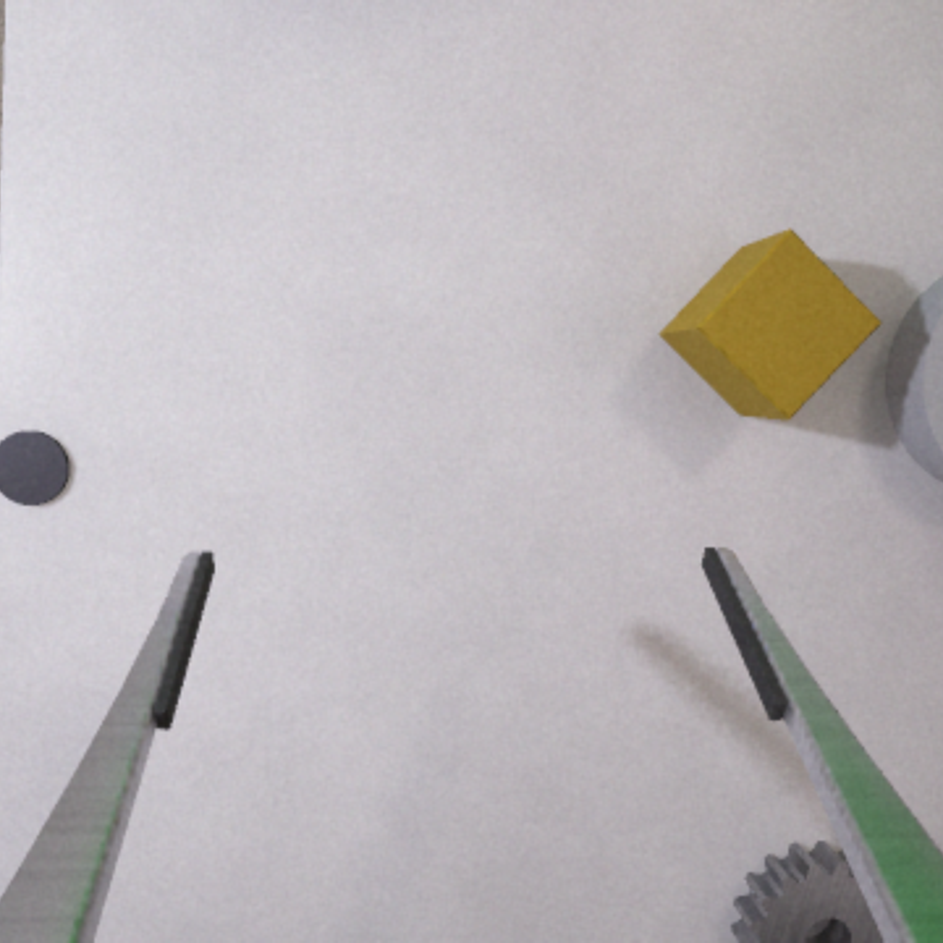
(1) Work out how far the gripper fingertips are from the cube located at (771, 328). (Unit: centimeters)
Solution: Around 11.1 cm
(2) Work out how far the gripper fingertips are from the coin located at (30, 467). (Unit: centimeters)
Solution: Around 14.5 cm
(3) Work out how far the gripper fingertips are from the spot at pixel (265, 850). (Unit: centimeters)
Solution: Around 15.0 cm
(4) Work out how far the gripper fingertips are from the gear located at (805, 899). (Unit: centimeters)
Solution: Around 18.0 cm
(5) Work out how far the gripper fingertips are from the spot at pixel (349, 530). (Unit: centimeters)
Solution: Around 9.6 cm
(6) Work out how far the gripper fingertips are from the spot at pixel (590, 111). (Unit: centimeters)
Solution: Around 14.9 cm
